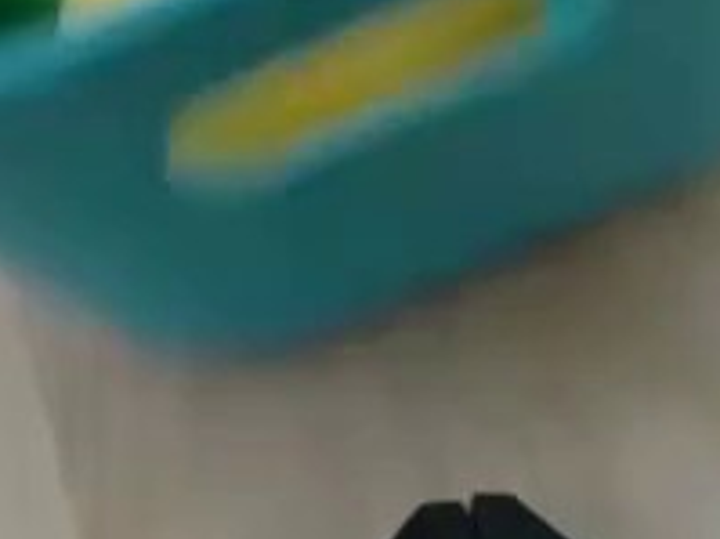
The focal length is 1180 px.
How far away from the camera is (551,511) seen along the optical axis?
0.362 feet

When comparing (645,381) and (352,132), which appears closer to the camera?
(352,132)

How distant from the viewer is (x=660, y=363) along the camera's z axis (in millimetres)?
114

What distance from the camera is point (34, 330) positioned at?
0.461ft

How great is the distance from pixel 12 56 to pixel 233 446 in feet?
0.20

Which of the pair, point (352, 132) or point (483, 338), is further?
point (483, 338)

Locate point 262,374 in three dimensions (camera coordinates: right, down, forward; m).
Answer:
(-0.011, 0.012, 0.128)

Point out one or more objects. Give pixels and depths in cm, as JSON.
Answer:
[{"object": "tub", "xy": [269, 88], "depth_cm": 9.0}]

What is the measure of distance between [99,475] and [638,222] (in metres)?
0.06

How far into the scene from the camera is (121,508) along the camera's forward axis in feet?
0.41

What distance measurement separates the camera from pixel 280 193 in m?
0.10

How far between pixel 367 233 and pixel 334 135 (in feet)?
0.05

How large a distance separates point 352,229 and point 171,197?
20mm

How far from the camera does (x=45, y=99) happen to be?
7.8 cm

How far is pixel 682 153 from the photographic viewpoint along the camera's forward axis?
11.4 cm

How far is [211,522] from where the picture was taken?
12.1 centimetres

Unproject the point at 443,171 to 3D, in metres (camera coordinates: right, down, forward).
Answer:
(0.007, -0.008, 0.102)
